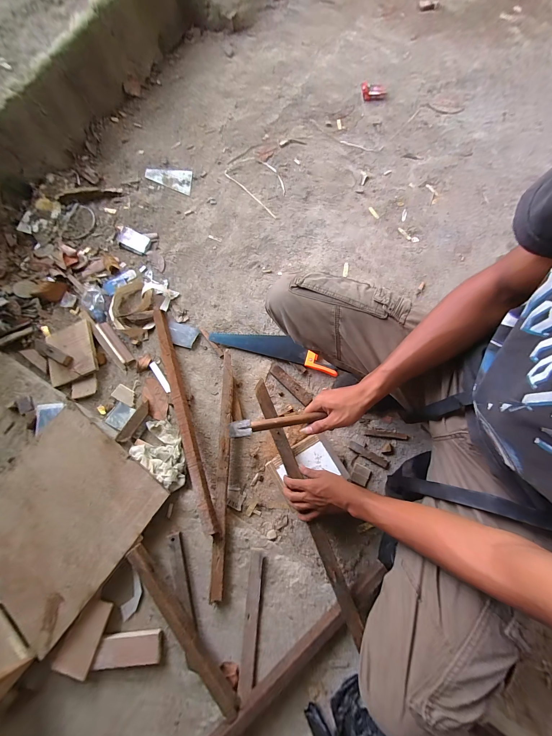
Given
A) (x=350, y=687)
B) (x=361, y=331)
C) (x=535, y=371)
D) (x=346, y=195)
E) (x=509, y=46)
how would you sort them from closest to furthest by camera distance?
1. (x=535, y=371)
2. (x=361, y=331)
3. (x=350, y=687)
4. (x=346, y=195)
5. (x=509, y=46)

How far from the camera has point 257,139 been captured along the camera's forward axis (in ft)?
3.490

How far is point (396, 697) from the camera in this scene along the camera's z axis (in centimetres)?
35.2

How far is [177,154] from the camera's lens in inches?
41.16

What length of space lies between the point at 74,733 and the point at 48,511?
422mm

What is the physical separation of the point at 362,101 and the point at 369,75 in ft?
0.612

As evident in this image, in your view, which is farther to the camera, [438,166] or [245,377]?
[438,166]

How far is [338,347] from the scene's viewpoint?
0.507m

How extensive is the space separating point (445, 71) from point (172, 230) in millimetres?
1393

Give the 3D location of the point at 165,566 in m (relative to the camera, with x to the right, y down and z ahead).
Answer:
(-0.253, 0.454, 0.595)

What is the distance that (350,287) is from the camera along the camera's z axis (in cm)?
48.5

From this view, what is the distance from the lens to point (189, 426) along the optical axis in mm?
683

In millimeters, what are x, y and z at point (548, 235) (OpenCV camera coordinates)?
(256, -124, 244)

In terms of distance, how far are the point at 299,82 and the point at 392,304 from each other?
4.355 ft

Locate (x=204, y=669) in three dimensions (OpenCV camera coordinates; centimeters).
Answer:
(-14.2, 59.7, 51.6)

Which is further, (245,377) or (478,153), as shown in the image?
(478,153)

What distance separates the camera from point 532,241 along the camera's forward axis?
0.261m

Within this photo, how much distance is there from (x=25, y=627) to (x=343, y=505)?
2.368 ft

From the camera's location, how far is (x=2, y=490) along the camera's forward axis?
2.073 feet

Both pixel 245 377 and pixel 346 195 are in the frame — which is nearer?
pixel 245 377

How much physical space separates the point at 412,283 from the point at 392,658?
2.923 ft

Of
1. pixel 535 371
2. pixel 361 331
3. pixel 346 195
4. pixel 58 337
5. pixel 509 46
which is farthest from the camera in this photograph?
pixel 509 46

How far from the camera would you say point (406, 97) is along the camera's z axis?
1109 mm
